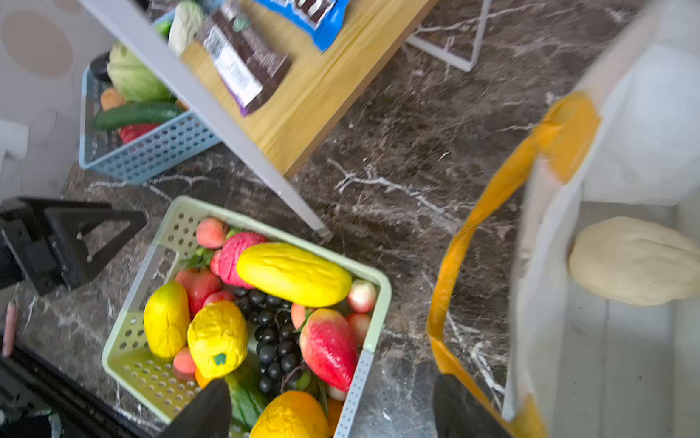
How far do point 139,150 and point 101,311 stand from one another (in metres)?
0.251

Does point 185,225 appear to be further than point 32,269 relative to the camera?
Yes

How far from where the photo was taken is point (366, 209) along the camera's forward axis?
14.86 inches

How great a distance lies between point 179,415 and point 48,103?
0.788m

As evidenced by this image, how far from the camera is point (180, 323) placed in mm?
325

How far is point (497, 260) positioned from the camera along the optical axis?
0.324 meters

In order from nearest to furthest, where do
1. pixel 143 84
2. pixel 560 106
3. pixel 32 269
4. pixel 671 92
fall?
1. pixel 560 106
2. pixel 671 92
3. pixel 32 269
4. pixel 143 84

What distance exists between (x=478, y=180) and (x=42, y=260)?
441 mm

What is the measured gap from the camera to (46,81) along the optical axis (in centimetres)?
54.1

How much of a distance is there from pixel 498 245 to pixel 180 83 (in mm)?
326

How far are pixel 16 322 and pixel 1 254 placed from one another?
42.6 cm

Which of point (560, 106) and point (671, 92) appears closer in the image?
point (560, 106)

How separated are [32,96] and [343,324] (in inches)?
28.95

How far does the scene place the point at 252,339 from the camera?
1.175ft

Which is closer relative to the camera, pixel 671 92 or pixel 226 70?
pixel 671 92

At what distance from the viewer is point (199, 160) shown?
470 millimetres

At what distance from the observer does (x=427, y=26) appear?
435mm

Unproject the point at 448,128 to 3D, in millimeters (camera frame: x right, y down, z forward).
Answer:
(127, -109, 382)

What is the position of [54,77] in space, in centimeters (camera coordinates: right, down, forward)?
(-60.2, -26.9, 55.1)

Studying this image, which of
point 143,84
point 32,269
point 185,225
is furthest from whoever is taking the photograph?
point 143,84

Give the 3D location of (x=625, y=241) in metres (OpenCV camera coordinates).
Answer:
(0.223, 0.018, 0.245)

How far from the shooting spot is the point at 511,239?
32.7cm

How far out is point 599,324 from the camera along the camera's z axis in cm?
28.5
